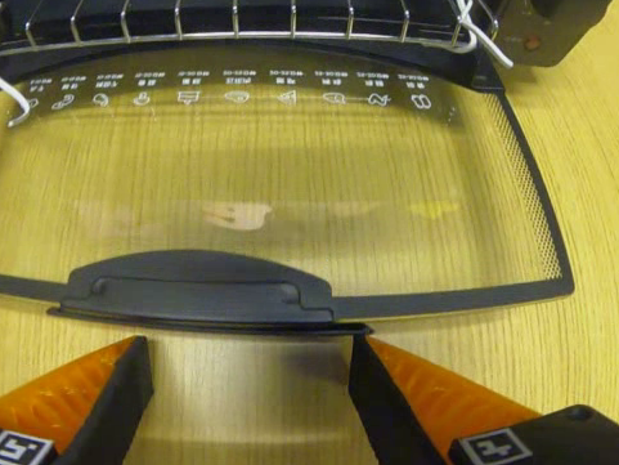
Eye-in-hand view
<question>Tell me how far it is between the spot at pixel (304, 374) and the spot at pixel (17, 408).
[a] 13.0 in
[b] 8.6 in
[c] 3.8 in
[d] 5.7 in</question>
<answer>[c] 3.8 in</answer>
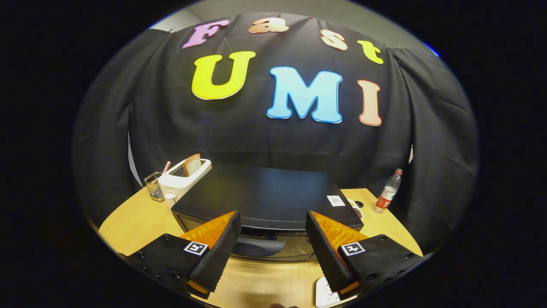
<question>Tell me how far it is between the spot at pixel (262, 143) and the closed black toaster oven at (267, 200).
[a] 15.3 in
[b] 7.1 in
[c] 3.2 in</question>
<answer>[a] 15.3 in</answer>
